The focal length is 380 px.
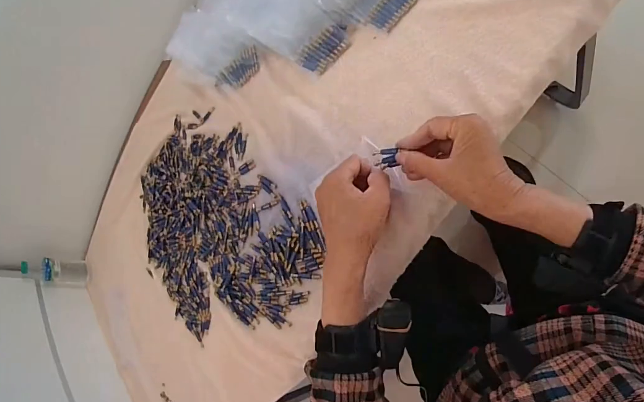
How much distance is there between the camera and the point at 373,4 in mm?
438

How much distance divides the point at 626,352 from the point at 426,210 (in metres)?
0.250

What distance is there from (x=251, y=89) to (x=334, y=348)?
1.311 ft

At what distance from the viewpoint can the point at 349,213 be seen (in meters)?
0.349

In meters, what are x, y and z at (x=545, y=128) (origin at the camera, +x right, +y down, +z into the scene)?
(0.663, -0.219, 0.984)

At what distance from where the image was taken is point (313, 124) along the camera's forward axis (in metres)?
0.480

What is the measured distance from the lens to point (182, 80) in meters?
0.701

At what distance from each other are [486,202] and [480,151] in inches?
1.71

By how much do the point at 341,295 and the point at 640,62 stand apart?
3.597ft

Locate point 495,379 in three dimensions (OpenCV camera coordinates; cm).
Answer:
(18.7, 20.8, 36.7)

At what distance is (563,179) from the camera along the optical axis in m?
0.951

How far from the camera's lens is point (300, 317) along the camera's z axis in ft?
1.539

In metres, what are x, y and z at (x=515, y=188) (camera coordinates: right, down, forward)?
(0.159, -0.010, 0.286)

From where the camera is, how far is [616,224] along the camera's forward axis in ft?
0.815

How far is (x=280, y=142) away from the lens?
51.3 centimetres

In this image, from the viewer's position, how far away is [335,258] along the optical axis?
1.163ft
